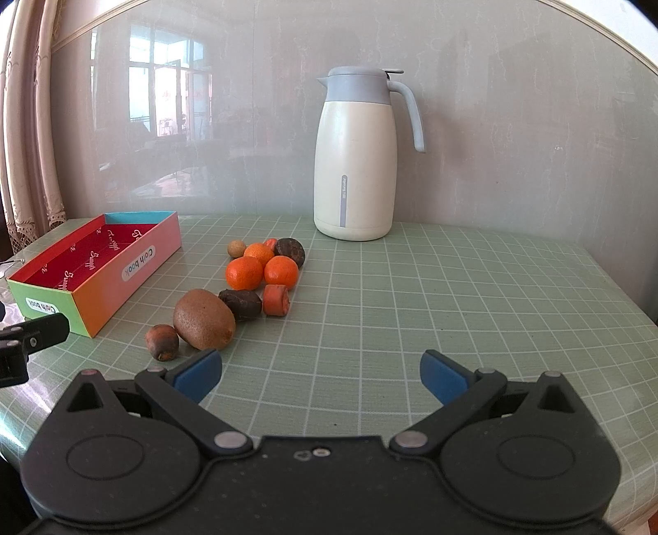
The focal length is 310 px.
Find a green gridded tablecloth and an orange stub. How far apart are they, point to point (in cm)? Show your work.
Green gridded tablecloth: at (452, 295), depth ≈ 33.9 cm
Orange stub: at (275, 300), depth ≈ 28.8 cm
Offset in the image plane ≈ 19.7 cm
Depth offset = 33.9 - 28.8 = 5.1 cm
Total distance = √(offset in the image plane² + depth offset²) = √(19.7² + 5.1²) = 20.3 cm
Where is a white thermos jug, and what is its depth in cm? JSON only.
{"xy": [354, 161], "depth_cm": 40.4}
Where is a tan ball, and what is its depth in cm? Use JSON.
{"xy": [236, 248], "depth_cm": 40.3}
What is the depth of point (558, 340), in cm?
25.8
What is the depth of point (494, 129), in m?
0.454
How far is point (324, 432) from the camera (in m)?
0.190
